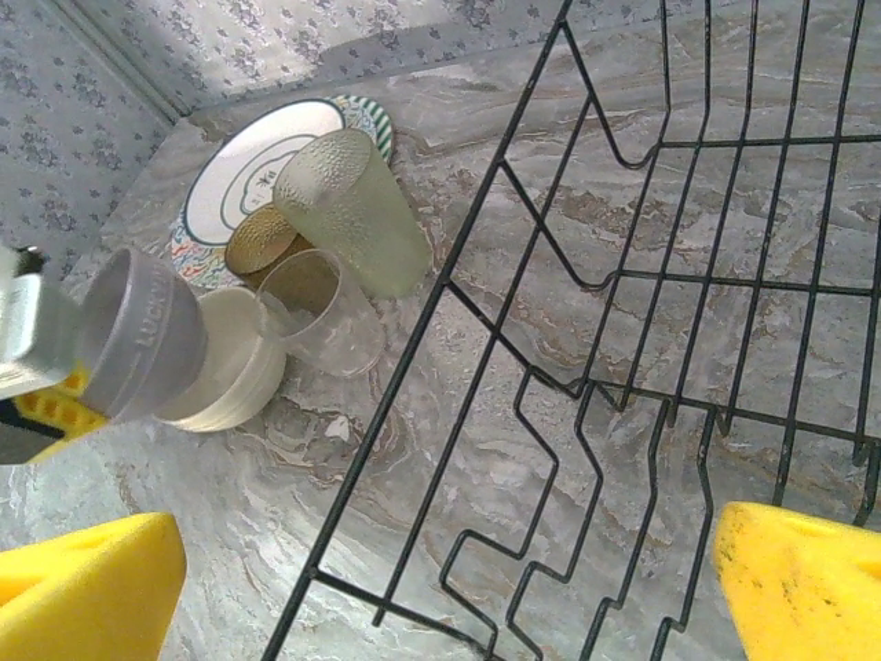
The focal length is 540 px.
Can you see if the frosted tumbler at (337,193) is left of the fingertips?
yep

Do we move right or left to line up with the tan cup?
left

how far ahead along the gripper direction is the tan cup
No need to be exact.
approximately 35 cm

